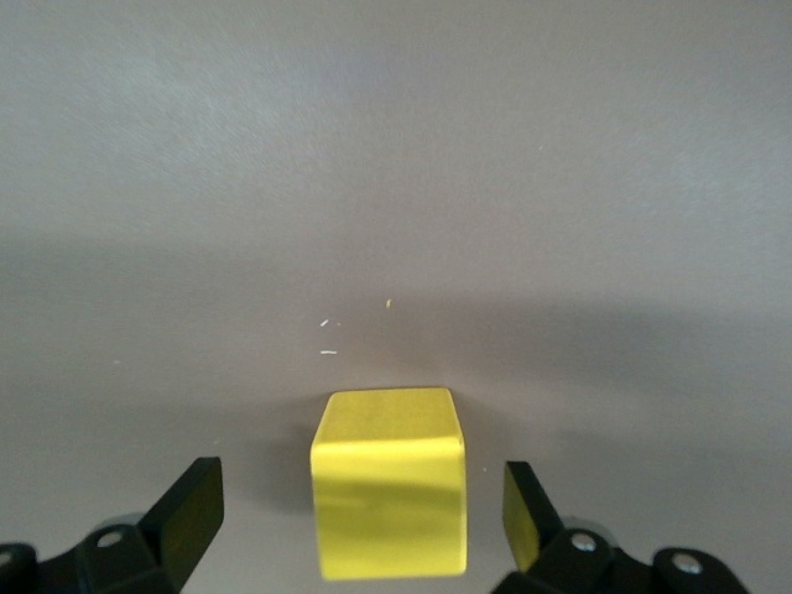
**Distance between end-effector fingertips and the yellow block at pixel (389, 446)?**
1.8 centimeters

